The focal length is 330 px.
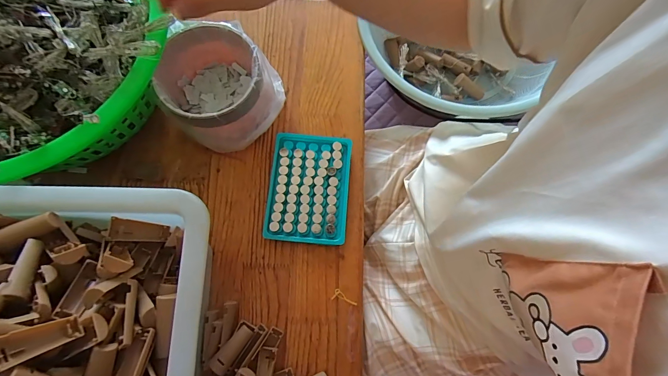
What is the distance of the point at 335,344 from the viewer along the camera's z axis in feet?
1.202

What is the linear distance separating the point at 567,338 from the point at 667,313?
50mm

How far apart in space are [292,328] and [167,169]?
0.795 feet

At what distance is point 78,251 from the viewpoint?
261mm

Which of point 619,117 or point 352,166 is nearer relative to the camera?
point 619,117

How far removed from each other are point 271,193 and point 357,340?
19.4 centimetres

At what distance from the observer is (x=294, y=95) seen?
445 mm

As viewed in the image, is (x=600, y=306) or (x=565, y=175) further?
(x=565, y=175)

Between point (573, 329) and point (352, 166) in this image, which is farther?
point (352, 166)

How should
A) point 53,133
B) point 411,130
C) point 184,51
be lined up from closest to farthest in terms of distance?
point 53,133, point 184,51, point 411,130

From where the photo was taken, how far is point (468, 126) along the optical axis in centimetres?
45.3

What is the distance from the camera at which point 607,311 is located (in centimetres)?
18.0

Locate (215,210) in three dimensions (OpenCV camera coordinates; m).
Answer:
(-0.143, 0.027, 0.401)

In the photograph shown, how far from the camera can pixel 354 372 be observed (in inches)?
14.18

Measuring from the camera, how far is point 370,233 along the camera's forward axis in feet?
1.514

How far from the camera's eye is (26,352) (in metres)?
0.211

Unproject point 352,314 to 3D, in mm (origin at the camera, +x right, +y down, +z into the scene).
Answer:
(21, 143, 373)

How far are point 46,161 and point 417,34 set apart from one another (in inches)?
14.47

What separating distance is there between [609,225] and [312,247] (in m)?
0.279

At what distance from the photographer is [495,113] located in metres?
0.428

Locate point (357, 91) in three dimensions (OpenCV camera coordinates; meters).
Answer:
(0.032, -0.131, 0.450)

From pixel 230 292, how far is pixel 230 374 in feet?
0.272

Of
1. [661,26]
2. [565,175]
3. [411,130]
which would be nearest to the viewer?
[661,26]
